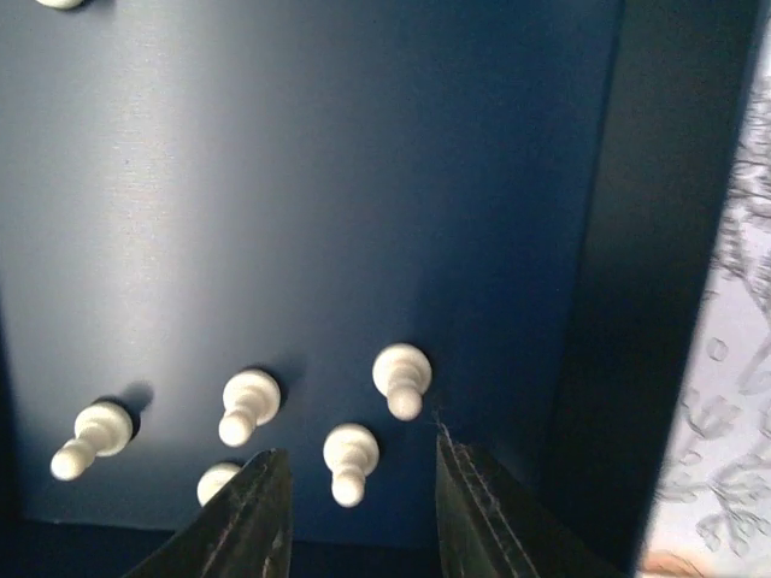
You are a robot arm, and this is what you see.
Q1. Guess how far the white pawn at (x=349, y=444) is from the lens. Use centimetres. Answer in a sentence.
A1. The camera is separated from the white pawn at (x=349, y=444) by 14.6 centimetres.

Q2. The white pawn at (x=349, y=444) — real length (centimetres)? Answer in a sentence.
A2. The longest side of the white pawn at (x=349, y=444) is approximately 2.2 centimetres.

